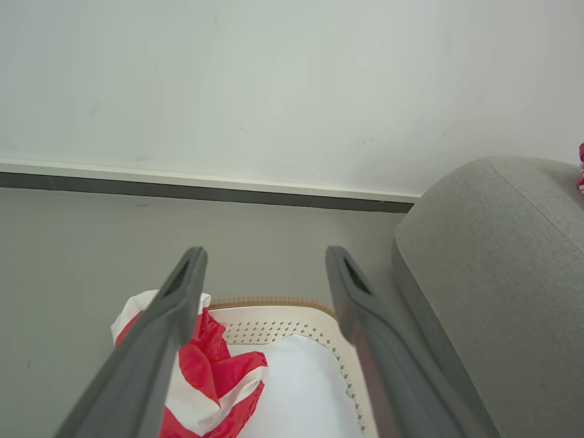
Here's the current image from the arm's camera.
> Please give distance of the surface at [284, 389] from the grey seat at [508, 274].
~35.3 centimeters
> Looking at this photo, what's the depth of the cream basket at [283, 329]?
~44.7 centimeters
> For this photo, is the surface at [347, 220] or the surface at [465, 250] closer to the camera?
the surface at [465, 250]
